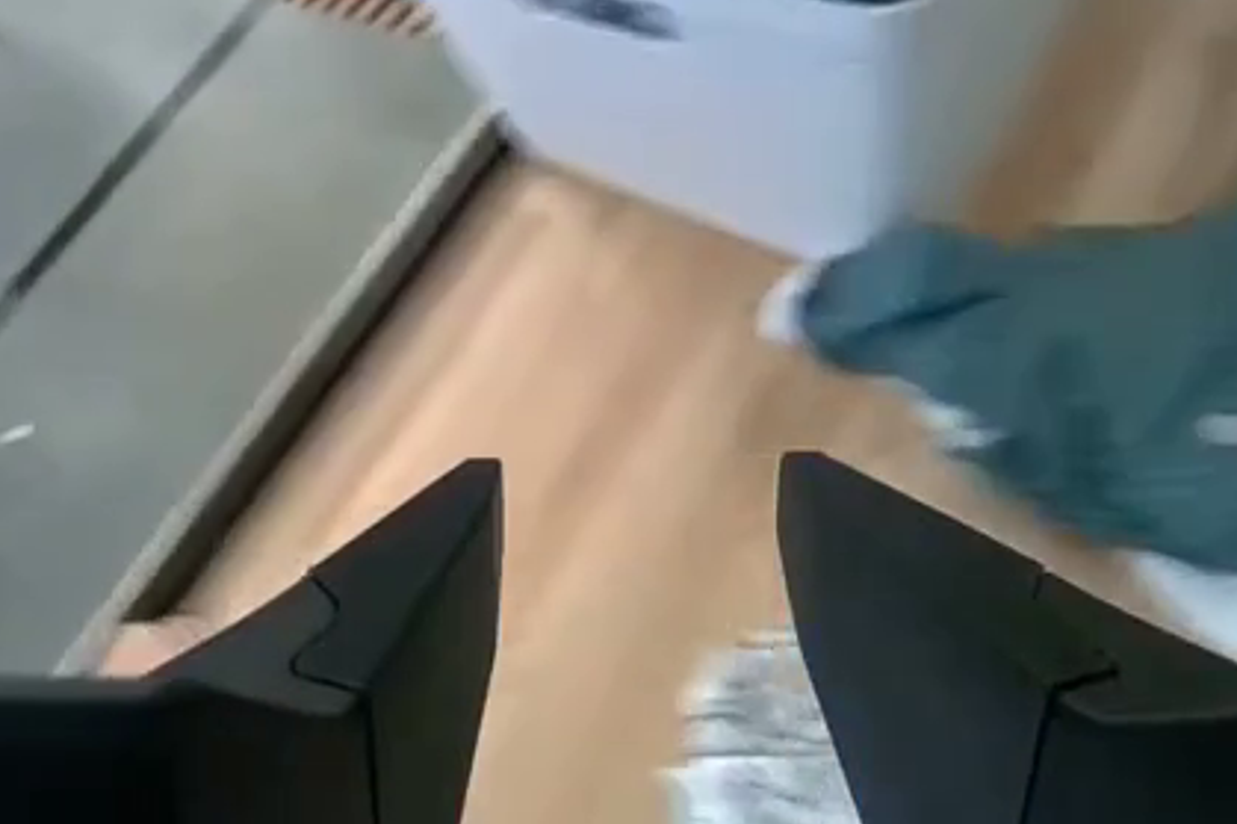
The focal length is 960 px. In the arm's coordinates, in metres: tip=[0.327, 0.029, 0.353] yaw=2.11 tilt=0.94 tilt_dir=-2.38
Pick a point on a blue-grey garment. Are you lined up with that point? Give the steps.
Blue-grey garment: pixel (1208, 373)
Spot straight below the gripper: (826, 813)
Gap right in the picture ≈ 0.169 m
Gap up in the picture ≈ 0.137 m
Picture right, in the arm's axes = (cos(yaw), sin(yaw)) = (cos(2.11), sin(2.11)) = (-0.513, 0.858)
Picture up, in the arm's axes = (-sin(yaw), cos(yaw)) = (-0.858, -0.513)
Move = gap right × picture right + gap up × picture up = 0.169 × (-0.513, 0.858) + 0.137 × (-0.858, -0.513) = (-0.204, 0.075) m
Goal = tip + move = (0.327, 0.029) + (-0.204, 0.075) = (0.123, 0.104) m
Length of the move = √((-0.204)² + 0.075²) = 0.217 m
Lined up (within 0.02 m)? 0.217 ≥ 0.02, so no
